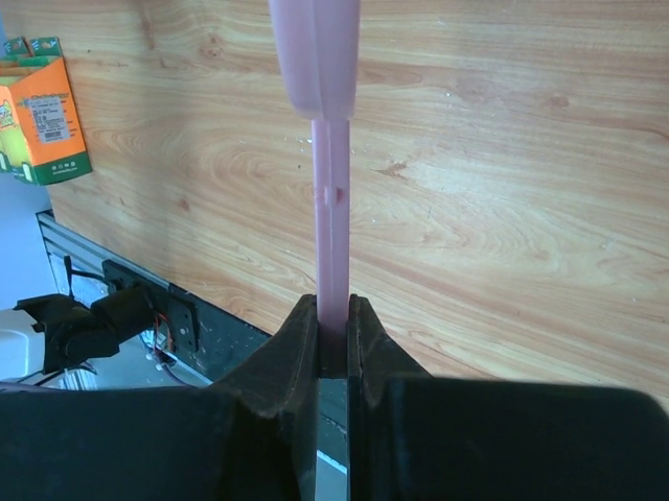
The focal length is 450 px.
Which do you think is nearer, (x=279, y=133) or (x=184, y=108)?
(x=279, y=133)

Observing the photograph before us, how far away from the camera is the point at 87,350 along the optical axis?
50.6 cm

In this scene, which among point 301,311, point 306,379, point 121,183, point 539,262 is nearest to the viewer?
point 306,379

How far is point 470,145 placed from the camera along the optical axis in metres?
0.28

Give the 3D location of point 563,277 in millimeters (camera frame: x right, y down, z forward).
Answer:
(140, 16, 272)

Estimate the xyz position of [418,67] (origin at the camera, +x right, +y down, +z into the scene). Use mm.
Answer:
(52, -114, 278)

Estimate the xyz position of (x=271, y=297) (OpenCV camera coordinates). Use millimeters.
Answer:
(-63, 48, 450)

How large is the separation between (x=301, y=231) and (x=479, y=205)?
0.16 m

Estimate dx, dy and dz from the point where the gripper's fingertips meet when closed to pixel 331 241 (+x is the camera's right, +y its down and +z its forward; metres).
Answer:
(0.006, -0.019, -0.035)

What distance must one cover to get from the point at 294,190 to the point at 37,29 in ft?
1.38

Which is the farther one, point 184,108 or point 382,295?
point 184,108

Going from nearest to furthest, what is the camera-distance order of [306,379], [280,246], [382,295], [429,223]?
[306,379]
[429,223]
[382,295]
[280,246]

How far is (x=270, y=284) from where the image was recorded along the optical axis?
443 mm

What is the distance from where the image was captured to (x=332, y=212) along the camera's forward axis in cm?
11.1

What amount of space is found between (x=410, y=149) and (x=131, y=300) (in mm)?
426

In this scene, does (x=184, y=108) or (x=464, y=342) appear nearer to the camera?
(x=464, y=342)

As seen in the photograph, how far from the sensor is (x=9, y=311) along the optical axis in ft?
1.55

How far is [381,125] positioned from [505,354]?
7.15 inches

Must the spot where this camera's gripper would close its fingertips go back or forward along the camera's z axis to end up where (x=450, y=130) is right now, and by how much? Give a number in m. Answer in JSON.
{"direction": "forward", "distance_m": 0.132}

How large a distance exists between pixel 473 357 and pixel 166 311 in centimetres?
39.9

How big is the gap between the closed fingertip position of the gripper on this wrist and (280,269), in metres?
0.28

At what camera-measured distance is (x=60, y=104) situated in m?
0.53

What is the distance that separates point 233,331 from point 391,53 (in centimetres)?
34.7

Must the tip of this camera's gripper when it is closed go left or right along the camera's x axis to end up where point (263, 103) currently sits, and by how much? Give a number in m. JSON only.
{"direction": "left", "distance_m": 0.051}

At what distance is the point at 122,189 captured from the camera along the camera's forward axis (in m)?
0.55

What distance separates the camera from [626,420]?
32 millimetres

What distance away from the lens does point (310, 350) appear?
96mm
